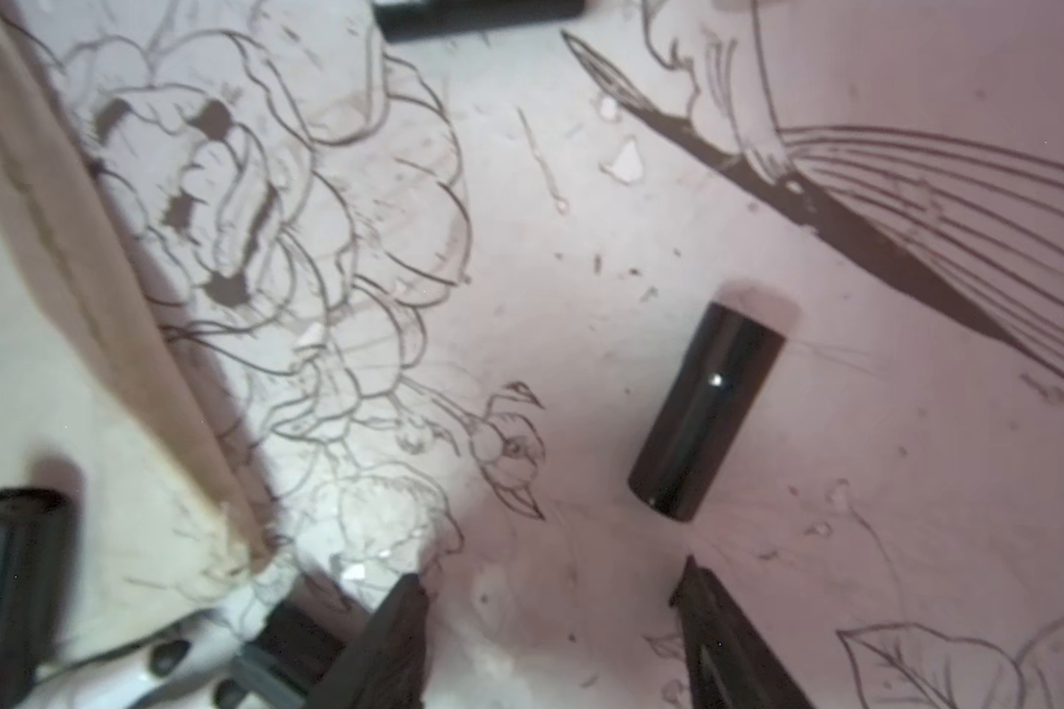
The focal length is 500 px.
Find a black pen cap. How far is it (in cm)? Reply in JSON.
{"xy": [734, 347], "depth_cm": 8.6}
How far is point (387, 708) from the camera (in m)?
0.07
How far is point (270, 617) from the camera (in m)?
0.09
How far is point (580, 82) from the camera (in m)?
0.09
